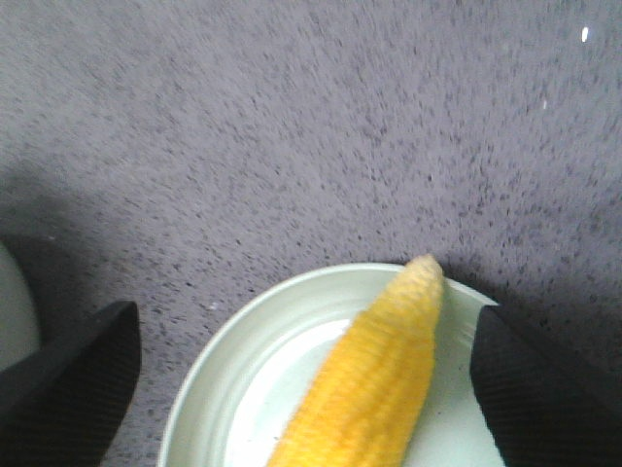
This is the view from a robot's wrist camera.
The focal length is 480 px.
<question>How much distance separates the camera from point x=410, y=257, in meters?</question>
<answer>0.257 m</answer>
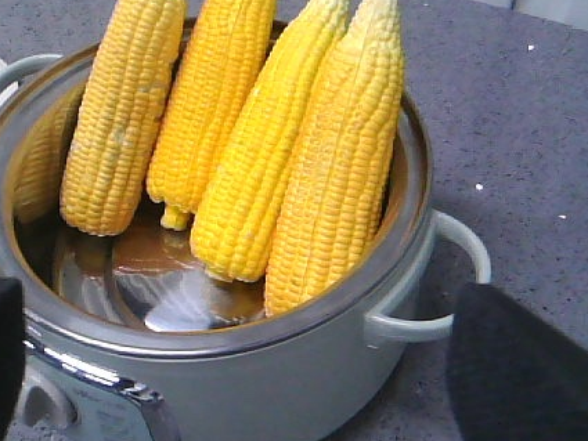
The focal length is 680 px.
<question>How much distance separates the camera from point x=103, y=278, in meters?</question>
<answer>0.400 m</answer>
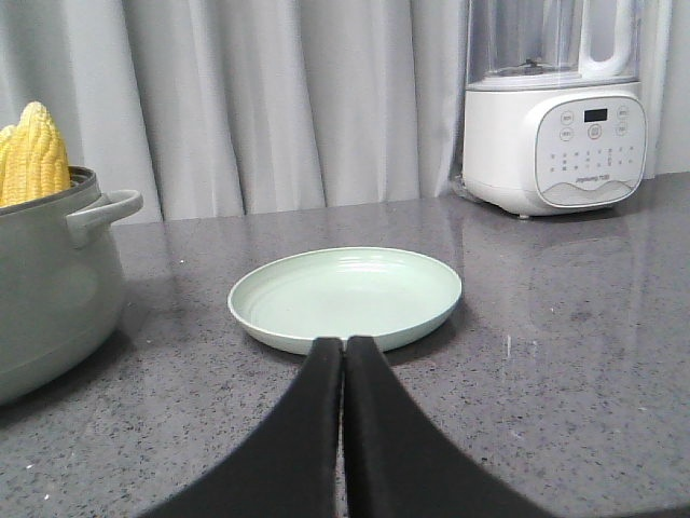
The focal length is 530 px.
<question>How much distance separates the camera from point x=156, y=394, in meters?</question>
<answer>0.377 m</answer>
